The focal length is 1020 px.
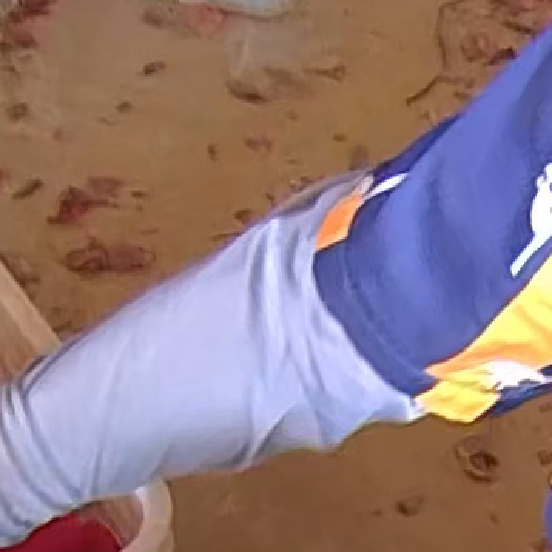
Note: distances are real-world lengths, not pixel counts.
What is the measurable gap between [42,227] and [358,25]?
0.548 metres

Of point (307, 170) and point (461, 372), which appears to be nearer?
point (461, 372)

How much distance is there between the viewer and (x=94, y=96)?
1365 mm

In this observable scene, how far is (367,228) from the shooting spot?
374 millimetres

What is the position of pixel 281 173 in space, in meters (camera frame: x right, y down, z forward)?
(0.006, -0.122, 1.205)

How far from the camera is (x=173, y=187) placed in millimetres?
1209

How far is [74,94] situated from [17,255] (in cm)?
32.5

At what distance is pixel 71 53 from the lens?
1.409 m

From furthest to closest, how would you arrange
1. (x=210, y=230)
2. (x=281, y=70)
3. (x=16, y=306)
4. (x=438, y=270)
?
(x=281, y=70), (x=210, y=230), (x=16, y=306), (x=438, y=270)

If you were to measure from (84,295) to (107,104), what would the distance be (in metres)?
0.363

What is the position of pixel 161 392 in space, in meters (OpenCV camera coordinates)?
(-0.050, 0.050, 0.455)

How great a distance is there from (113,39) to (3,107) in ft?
0.599

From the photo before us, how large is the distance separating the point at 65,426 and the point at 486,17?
1.085 metres

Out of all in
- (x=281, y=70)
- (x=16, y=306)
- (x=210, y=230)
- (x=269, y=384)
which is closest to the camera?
(x=269, y=384)

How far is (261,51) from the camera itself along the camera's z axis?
1.327 metres

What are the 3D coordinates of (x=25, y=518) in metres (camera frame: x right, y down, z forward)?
(-0.112, 0.108, 0.478)

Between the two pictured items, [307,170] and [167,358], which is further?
[307,170]

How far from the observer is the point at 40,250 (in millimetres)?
1143

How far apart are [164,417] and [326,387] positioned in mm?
82

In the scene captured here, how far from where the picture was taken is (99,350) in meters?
0.460

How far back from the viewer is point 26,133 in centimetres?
132.5

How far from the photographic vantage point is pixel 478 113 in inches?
13.15

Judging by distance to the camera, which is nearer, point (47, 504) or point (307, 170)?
point (47, 504)
